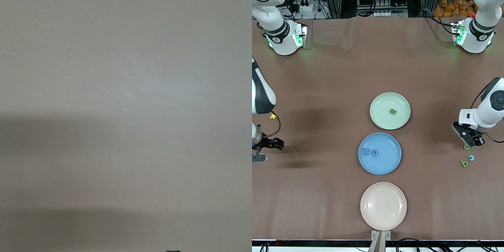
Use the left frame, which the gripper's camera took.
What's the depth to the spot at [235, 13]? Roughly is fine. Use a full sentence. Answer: The z-distance from the camera to the spot at [235, 13] is 242 millimetres.
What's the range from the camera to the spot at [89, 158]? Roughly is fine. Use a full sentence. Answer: From the viewpoint of this photo, the spot at [89, 158] is 231 millimetres away.
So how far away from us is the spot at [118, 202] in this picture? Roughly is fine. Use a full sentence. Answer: The range from the camera to the spot at [118, 202] is 237 millimetres.
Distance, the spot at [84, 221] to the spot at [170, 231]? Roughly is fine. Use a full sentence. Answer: The distance of the spot at [84, 221] from the spot at [170, 231] is about 71 millimetres.
